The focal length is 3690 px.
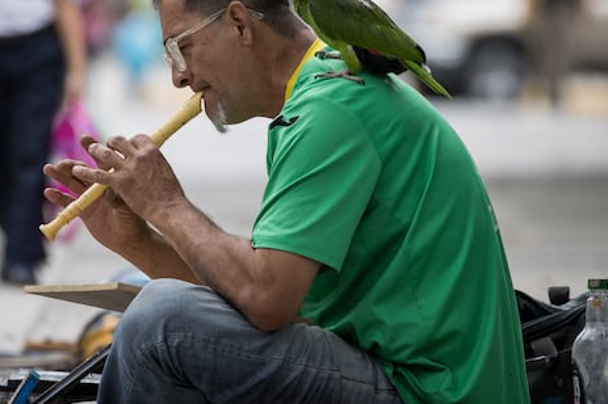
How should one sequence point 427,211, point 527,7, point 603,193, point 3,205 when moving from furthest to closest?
point 527,7 > point 603,193 > point 3,205 > point 427,211

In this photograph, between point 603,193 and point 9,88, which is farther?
point 603,193

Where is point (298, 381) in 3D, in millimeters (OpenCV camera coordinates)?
(-12, 416, 8570)

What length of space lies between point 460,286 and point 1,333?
6402 mm

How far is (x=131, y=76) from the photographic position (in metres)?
49.3

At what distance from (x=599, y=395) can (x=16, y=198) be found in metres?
8.02

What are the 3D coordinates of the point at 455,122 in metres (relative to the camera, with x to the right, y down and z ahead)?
(1.55, -0.81, 37.82)

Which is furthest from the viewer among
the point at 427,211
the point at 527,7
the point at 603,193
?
the point at 527,7

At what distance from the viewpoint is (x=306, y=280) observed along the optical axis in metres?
8.24

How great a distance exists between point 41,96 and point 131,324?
8978 millimetres

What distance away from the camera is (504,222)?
21.8 m

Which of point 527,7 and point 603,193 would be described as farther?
point 527,7

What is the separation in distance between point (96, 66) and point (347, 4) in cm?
5855

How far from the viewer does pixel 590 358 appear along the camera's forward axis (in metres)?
9.66

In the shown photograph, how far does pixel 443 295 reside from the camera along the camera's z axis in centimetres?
855

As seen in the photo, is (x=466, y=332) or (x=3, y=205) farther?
(x=3, y=205)

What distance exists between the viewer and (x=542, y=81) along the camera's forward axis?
4338 centimetres

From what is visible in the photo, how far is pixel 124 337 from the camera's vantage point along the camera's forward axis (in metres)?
8.64

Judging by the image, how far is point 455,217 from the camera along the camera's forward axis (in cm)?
860

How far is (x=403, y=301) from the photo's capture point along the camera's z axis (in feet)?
28.4

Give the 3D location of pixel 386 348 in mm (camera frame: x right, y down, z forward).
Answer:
(194, 344, 8676)

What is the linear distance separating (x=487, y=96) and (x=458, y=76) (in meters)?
0.46

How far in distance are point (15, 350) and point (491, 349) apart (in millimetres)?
5325
